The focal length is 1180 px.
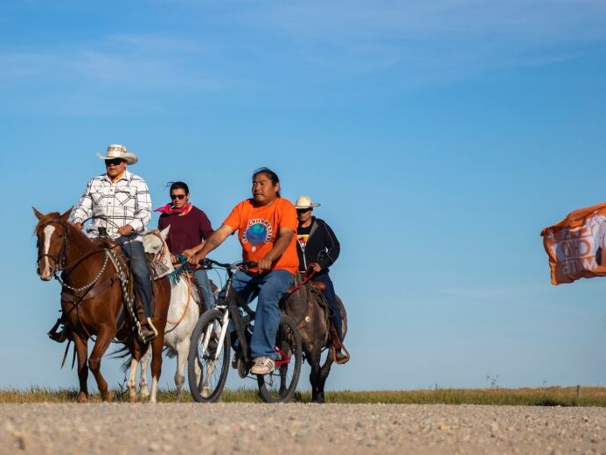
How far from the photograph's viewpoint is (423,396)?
21.8 metres

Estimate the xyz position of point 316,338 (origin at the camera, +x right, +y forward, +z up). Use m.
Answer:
(0.21, 18.00, -1.69)

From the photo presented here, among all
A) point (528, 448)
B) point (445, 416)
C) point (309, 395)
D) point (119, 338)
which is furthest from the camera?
point (309, 395)

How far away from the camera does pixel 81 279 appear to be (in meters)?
15.3

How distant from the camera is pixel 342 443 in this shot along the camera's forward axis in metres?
9.35

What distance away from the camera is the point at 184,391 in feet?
63.5

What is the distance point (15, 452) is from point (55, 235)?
6.98 meters

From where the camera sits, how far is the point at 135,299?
631 inches

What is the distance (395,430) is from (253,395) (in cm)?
909

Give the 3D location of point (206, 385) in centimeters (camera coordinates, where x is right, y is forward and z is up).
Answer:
(-115, 1414, -189)

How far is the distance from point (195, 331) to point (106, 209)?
3.45 meters

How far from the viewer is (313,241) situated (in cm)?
1876

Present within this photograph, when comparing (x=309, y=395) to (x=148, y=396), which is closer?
(x=148, y=396)

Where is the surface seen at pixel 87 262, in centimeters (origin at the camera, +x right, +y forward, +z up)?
(-280, 1539, -46)

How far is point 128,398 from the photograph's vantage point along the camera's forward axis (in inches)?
661

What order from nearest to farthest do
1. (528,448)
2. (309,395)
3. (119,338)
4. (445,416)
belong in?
(528,448) → (445,416) → (119,338) → (309,395)

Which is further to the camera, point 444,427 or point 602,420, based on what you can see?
point 602,420

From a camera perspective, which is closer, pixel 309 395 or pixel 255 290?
pixel 255 290

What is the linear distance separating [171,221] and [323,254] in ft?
8.26

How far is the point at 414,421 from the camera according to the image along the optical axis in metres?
11.2

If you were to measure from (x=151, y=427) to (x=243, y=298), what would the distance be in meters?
5.32

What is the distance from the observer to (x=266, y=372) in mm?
14060

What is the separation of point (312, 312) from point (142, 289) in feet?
9.84
